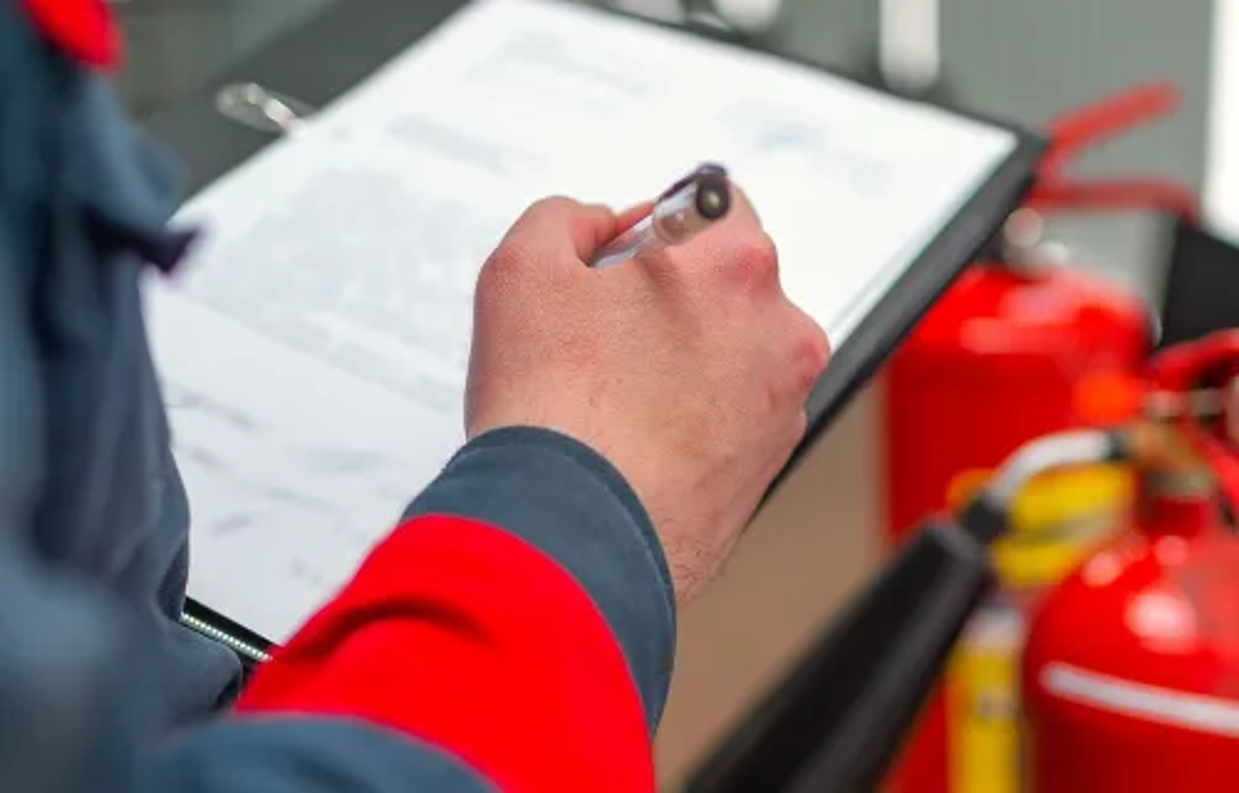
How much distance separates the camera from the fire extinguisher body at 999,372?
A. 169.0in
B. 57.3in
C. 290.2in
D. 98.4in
B.

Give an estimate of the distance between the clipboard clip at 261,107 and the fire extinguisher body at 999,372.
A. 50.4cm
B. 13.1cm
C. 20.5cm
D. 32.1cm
A.

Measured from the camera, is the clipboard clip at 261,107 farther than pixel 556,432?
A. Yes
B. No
A.

